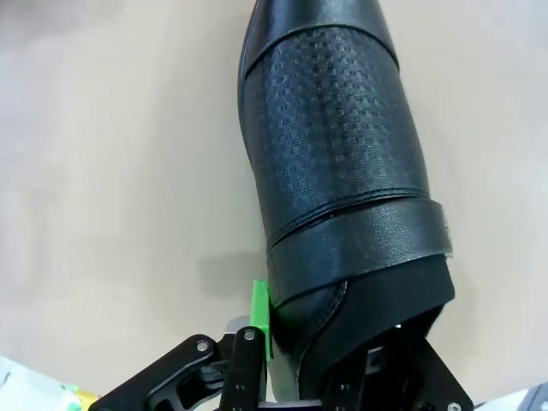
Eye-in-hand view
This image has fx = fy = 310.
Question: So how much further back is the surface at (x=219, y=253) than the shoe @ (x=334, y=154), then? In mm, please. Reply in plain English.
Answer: The front-to-back separation from the shoe @ (x=334, y=154) back to the surface at (x=219, y=253) is 104 millimetres.

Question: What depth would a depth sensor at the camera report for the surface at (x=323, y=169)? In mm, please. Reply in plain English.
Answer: The camera sees the surface at (x=323, y=169) at a depth of 99 millimetres.

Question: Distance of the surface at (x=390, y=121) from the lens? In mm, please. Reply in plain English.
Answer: The surface at (x=390, y=121) appears at a camera distance of 101 millimetres.

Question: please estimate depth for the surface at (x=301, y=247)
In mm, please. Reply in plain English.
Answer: The image puts the surface at (x=301, y=247) at a depth of 100 millimetres.

